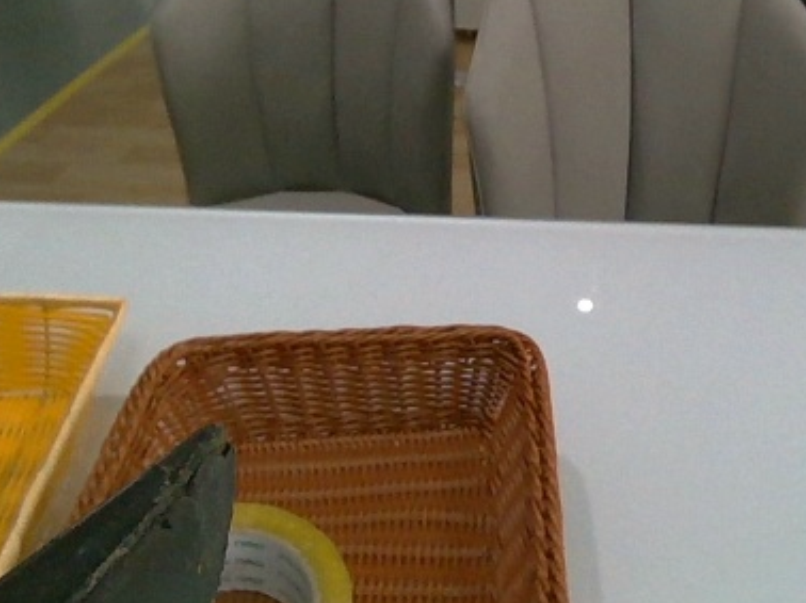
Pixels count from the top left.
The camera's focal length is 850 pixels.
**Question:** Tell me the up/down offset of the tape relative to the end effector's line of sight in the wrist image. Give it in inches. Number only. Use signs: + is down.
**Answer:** 10

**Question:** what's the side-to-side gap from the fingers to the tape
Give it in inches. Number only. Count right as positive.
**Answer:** -5

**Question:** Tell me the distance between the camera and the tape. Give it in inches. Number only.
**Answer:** 16

